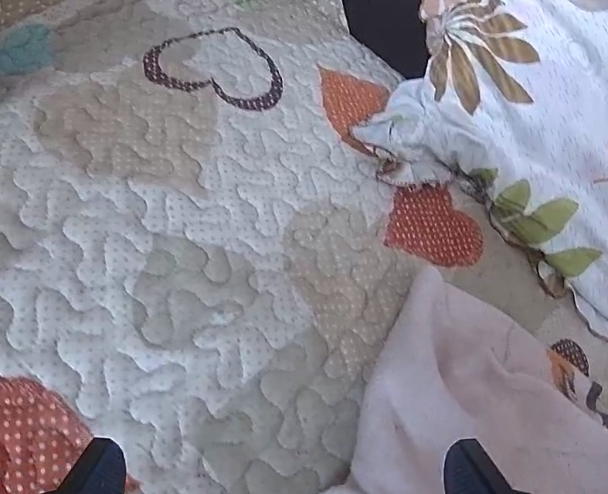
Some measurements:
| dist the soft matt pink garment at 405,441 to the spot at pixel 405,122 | 24.7 centimetres |
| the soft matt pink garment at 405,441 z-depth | 21.3 centimetres |
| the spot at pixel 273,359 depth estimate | 22.3 centimetres |
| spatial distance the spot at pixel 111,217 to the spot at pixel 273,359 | 11.1 centimetres |
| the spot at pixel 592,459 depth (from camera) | 25.8 centimetres |
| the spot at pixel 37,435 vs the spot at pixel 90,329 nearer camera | the spot at pixel 37,435 |
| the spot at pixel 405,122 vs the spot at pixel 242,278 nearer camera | the spot at pixel 242,278 |
